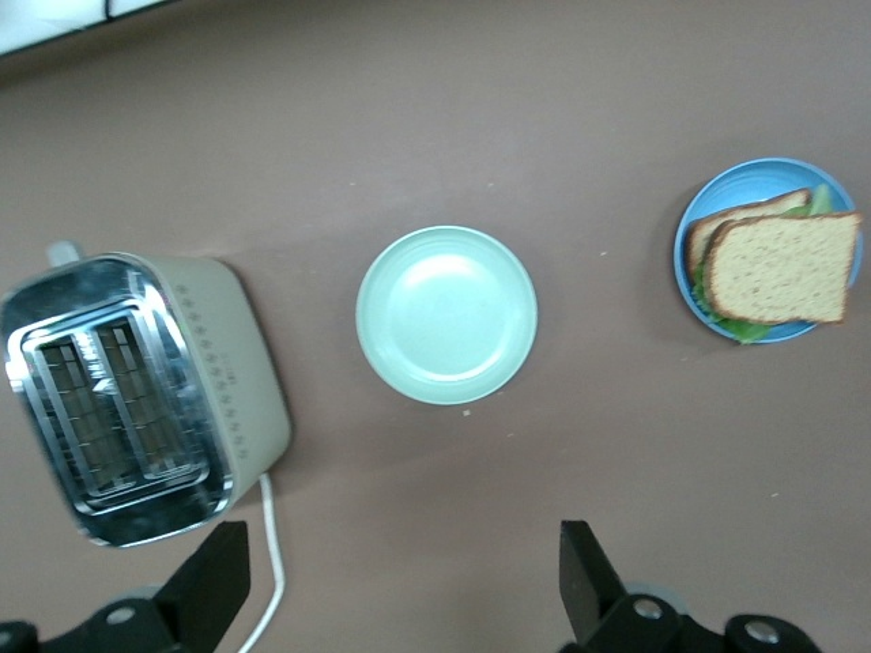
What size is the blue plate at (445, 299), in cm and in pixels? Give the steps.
Real size ≈ 20.0 cm
Edge pixels: (357, 314), (536, 314)
Size in the image = 536 − 357 = 179 px
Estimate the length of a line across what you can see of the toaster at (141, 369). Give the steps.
Real size ≈ 24.1 cm
Edge pixels: (93, 258), (206, 521)
Size in the image = √((206 − 93)² + (521 − 258)²) = 286 px
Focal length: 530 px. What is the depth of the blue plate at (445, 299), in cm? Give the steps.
Distance from the camera = focal length × real size / size in the image = 530 × 20.0 / 179 = 59.2 cm
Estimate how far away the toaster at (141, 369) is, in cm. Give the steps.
Distance from the camera = focal length × real size / size in the image = 530 × 24.1 / 286 = 44.7 cm
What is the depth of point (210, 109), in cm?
59.0
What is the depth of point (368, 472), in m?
0.633
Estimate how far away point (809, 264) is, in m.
0.531
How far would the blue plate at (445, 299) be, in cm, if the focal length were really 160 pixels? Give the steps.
Distance from the camera = focal length × real size / size in the image = 160 × 20.0 / 179 = 17.9 cm
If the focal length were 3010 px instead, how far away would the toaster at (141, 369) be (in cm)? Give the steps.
Distance from the camera = focal length × real size / size in the image = 3010 × 24.1 / 286 = 253.6 cm
